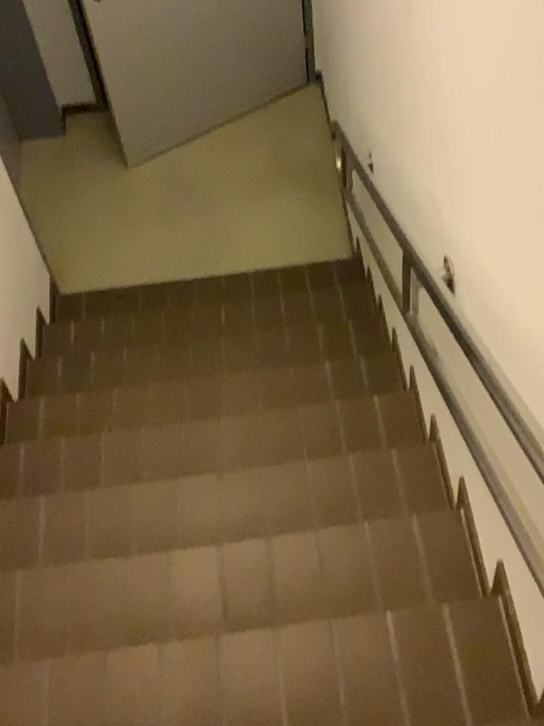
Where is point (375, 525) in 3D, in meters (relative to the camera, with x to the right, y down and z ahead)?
(0.23, 0.36, 2.44)

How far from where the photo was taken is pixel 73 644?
87.5 inches

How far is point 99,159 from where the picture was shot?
4.78 m

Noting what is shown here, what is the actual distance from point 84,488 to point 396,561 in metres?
0.93

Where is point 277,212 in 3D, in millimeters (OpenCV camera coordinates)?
(20, -616, 4489)

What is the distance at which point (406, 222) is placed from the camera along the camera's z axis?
2.74 meters

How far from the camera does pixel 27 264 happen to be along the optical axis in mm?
3872

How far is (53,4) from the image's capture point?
4343 millimetres

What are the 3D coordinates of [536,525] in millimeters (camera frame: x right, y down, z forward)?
(395, 241, 1640)

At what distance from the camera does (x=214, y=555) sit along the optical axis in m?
2.44

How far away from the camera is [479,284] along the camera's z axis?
6.23 feet

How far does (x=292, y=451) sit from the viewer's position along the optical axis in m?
2.86

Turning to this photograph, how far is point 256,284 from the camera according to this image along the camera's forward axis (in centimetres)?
410
